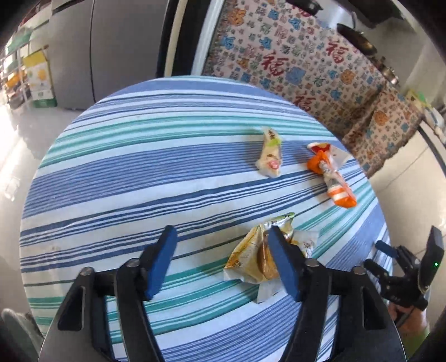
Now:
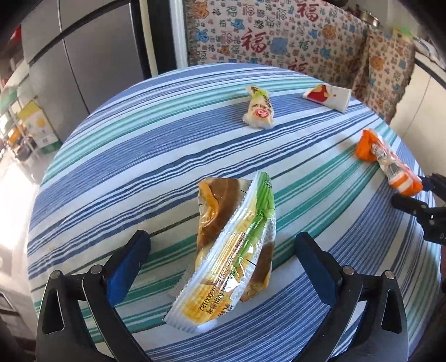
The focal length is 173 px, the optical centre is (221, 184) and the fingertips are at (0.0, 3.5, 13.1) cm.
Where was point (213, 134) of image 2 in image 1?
[228, 172]
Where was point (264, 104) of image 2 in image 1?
[277, 156]
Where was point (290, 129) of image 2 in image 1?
[291, 182]
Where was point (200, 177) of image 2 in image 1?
[215, 215]
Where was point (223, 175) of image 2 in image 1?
[233, 217]
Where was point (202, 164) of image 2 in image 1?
[217, 202]
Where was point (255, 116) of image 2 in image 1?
[267, 166]
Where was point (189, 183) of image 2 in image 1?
[206, 218]
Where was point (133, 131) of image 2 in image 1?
[152, 142]
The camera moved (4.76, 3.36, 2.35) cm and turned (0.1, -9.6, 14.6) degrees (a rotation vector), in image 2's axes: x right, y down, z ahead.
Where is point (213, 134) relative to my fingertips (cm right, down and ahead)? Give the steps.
Same point in image 1: (228, 172)
Lens distortion: small
Without the rotation = (228, 172) rotated by (-0.1, 9.6, -14.6) degrees = (254, 167)
Shift in x = 254 - 213 = 41 px
Pixels from centre = 254 - 221 = 33 px
Depth = (focal length * move right - pixels from centre * move ahead) / shift = (173 * 4.76 - 33 * 2.35) / 41 = (823.48 - 77.55) / 41 = 745.93 / 41 = 18.2 cm
Right of the camera ~ -1.0 cm
Down from the camera ~ -5.5 cm
From the fingertips = (right, down, depth) - fingertips = (-1.0, -5.5, 18.2) - (0.0, 3.5, 13.1) = (-1.0, -9.0, 5.1) cm
Between the fingers? no
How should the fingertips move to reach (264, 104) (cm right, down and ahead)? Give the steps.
Same point in image 1: (277, 156)
Lens distortion: significant, but it mostly cancels in the depth
Without the rotation = (277, 156) rotated by (-0.1, 9.6, -14.6) degrees = (301, 136)
Shift in x = 301 - 264 = 37 px
Pixels from centre = 301 - 221 = 80 px
Depth = (focal length * move right - pixels from centre * move ahead) / shift = (173 * 4.76 - 80 * 2.35) / 37 = (823.48 - 188) / 37 = 635.48 / 37 = 17.2 cm
Right of the camera ~ 4.7 cm
Down from the camera ~ -8.8 cm
From the fingertips = (right, down, depth) - fingertips = (4.7, -8.8, 17.2) - (0.0, 3.5, 13.1) = (4.7, -12.3, 4.1) cm
Between the fingers? no
